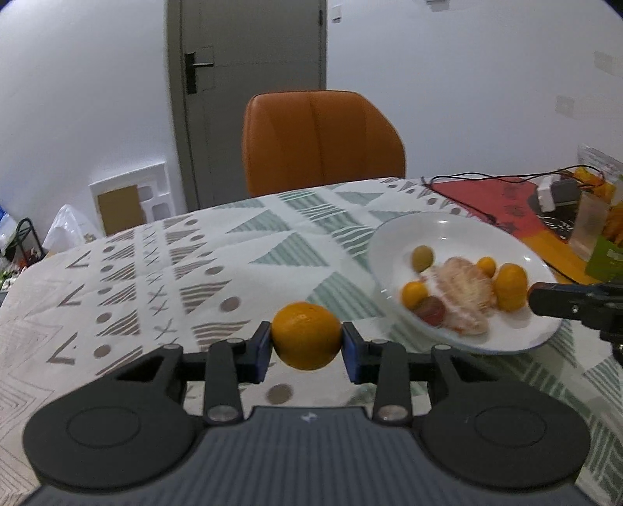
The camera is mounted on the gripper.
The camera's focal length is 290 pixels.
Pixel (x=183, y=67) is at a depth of 44.5 in.
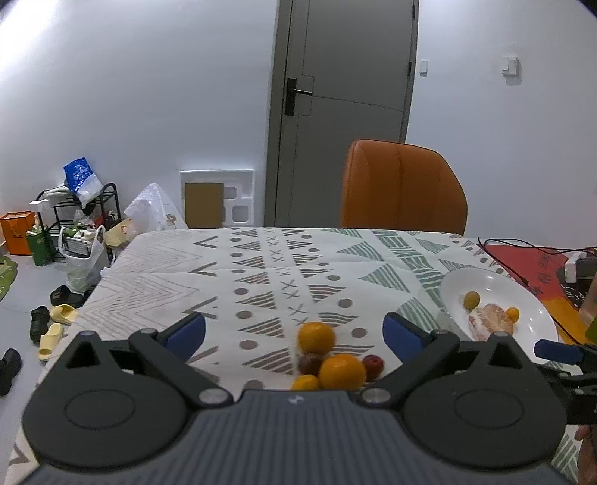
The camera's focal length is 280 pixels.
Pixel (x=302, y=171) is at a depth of 66.0 in.
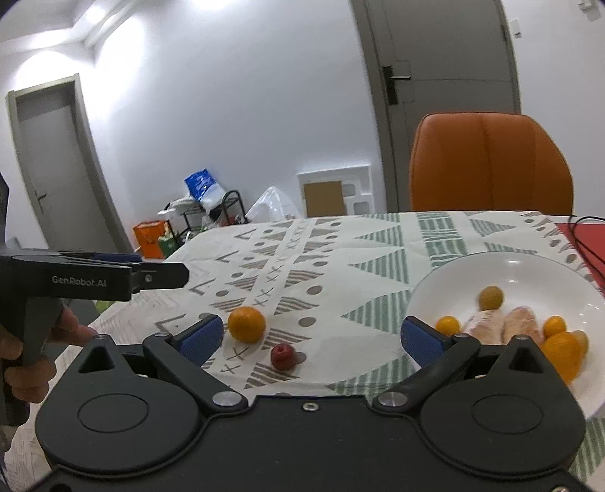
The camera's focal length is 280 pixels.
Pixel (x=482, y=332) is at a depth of 7.6 in.
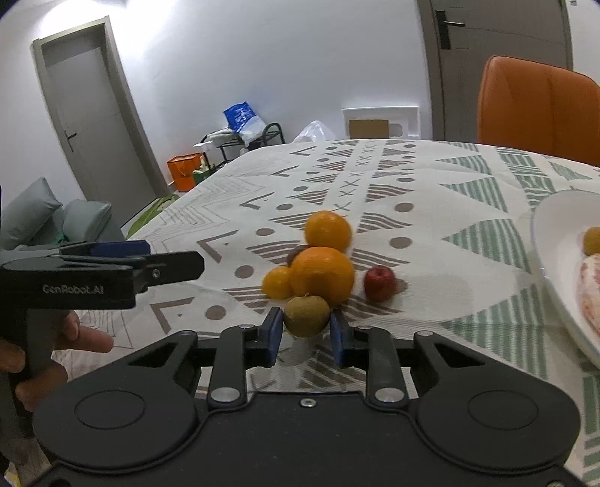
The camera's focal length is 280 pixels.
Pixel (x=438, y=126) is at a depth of 53.9 in.
